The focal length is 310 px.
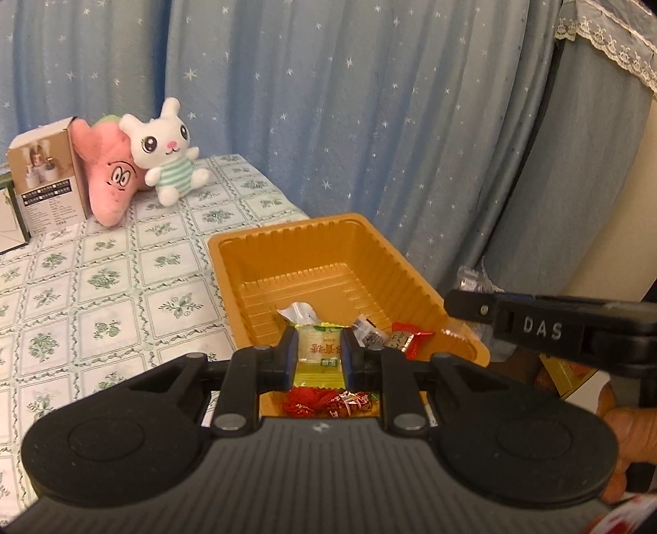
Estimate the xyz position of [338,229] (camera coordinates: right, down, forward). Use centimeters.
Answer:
(2.4, -4.2, 42.7)

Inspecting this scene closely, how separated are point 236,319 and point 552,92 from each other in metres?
1.16

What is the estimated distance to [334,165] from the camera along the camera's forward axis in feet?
2.97

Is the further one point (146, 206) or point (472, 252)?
point (472, 252)

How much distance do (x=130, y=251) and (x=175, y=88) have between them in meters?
0.42

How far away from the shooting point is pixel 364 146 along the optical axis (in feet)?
2.91

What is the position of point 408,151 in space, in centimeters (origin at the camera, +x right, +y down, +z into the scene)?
(30.1, -37.0, 97.5)

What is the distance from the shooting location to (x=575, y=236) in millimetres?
799

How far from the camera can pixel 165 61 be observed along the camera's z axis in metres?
0.54

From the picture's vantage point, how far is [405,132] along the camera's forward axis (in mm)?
929

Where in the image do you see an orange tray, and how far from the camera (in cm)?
[411,273], 35.2 cm

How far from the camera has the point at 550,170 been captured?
0.77 metres

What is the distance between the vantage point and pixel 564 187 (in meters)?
0.74

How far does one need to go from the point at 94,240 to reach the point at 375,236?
1.502ft

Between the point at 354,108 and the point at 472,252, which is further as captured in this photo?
the point at 472,252

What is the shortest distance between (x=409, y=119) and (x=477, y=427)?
1.01 meters

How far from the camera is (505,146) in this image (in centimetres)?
93.6

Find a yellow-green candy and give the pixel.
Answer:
[318, 355]

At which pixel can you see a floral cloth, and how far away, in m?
(102, 283), 0.351 m

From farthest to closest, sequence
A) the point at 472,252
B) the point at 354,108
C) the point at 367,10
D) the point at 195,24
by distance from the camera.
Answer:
the point at 472,252
the point at 354,108
the point at 367,10
the point at 195,24
